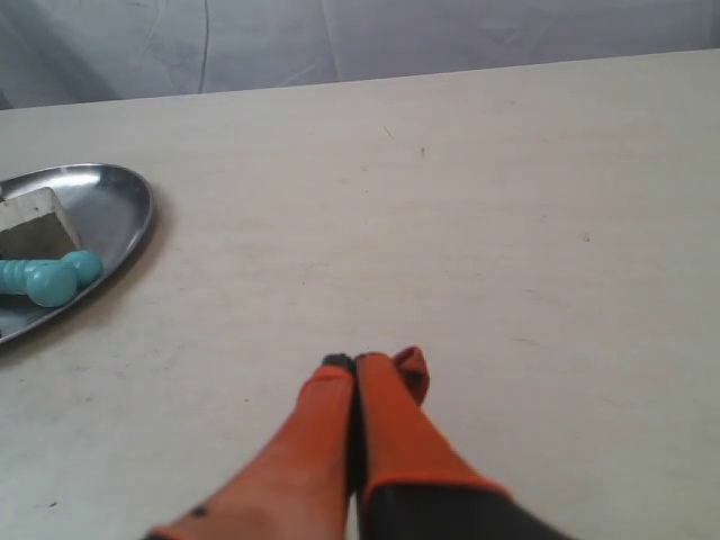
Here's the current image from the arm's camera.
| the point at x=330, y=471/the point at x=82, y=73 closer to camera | point at x=330, y=471 |
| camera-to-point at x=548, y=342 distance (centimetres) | 32.6 |
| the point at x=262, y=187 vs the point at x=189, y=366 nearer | point at x=189, y=366 |
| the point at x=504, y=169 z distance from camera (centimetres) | 47.2 |
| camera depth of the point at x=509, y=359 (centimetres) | 32.0 |
